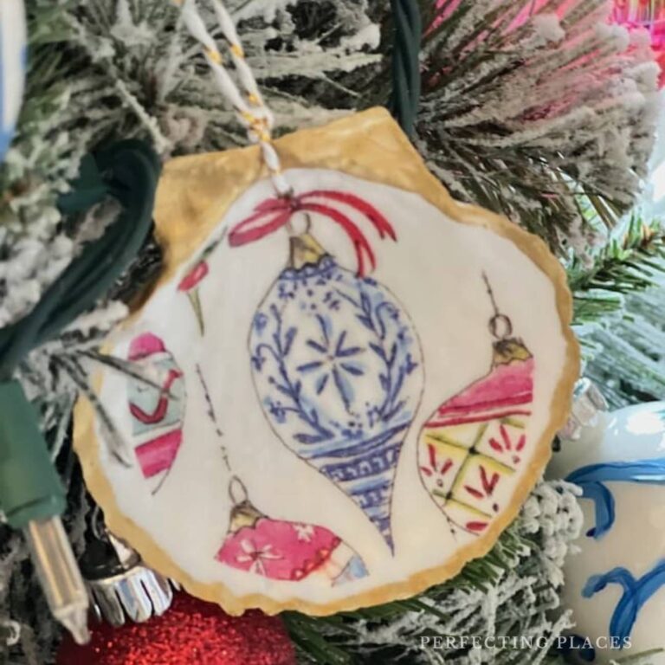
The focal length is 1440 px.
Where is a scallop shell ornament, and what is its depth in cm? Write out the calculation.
Location: (327, 376)
Opposite edges: (178, 580), (455, 203)
Apparent span = √((455 - 178)² + (580 - 203)²) = 468 px
Physical span ≈ 7.9 cm
Distance from the camera = focal length · physical span / apparent span = 1440 · 7.9 / 468 = 24.3 cm
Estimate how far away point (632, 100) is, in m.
0.272
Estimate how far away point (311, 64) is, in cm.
22.9
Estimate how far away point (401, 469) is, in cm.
25.2
